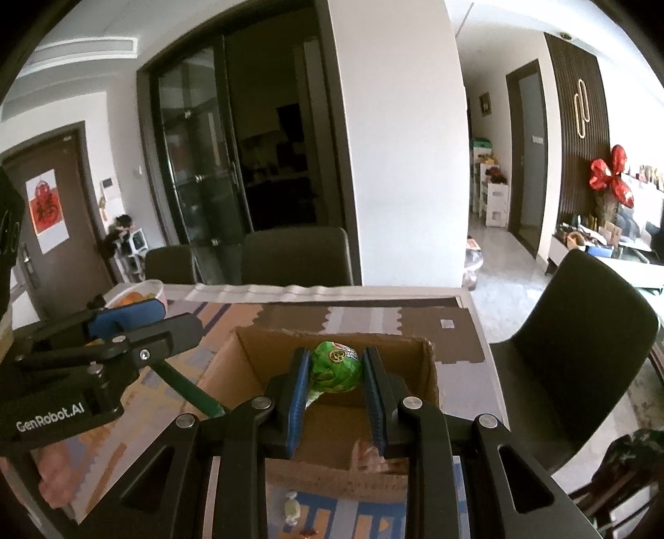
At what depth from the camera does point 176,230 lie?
5.833ft

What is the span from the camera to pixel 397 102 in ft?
3.157

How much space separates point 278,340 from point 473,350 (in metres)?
0.343

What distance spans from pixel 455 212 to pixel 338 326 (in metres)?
1.011

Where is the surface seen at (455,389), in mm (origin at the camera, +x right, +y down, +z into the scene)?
(187, 162, 345)

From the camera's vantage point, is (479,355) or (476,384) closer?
(476,384)

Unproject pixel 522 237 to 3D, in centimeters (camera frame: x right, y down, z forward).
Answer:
(231.7, -60.2, 252.7)

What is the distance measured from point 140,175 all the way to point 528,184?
13.381ft

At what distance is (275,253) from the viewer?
0.789m

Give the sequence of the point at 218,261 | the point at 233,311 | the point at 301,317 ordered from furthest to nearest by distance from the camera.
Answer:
the point at 218,261 > the point at 233,311 > the point at 301,317

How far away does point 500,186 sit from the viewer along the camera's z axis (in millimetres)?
2628

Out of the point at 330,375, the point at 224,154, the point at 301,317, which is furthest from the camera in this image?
the point at 224,154

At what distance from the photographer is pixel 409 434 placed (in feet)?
0.221

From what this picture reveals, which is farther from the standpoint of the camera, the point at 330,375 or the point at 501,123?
the point at 501,123

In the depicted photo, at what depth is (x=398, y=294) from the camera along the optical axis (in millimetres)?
596

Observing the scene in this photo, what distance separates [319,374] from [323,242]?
665mm

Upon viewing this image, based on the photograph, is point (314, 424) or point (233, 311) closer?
point (314, 424)

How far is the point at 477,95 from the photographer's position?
9.318 feet

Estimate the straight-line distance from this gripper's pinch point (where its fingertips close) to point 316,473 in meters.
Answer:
0.112

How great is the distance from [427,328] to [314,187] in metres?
1.298

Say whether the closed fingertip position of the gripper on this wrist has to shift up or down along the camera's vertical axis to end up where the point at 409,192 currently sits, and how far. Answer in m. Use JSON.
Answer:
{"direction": "up", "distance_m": 0.505}

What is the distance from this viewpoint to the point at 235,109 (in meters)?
1.274

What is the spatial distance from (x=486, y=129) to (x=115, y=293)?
4.612 meters

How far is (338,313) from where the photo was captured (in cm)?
56.2

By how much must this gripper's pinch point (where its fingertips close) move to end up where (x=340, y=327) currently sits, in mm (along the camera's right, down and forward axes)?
(8, 49, 391)

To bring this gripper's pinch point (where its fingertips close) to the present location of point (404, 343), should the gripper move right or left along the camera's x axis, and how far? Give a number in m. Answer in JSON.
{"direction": "right", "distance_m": 0.071}

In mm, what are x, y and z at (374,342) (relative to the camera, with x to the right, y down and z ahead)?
(41, 60, 262)
